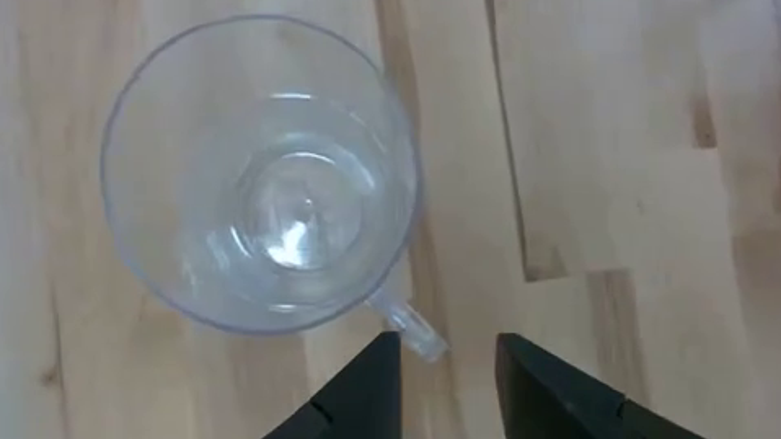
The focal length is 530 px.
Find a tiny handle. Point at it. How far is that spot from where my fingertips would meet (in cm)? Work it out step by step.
Where the fingertips would meet: at (464, 356), depth: about 10.9 cm
Tiny handle: at (423, 340), depth: about 20.5 cm
Forward = object depth - fingertip depth = 20.5 - 10.9 = 9.6 cm
Right of the fingertips: about -0.7 cm
Down from the fingertips: about 1.0 cm
Distance = sqrt(forward^2 + right^2 + down^2) = sqrt(9.6^2 + (-0.7)^2 + 1.0^2) = 9.7 cm
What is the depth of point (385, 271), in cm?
20.5
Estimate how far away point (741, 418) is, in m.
0.213
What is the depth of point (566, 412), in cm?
7.4
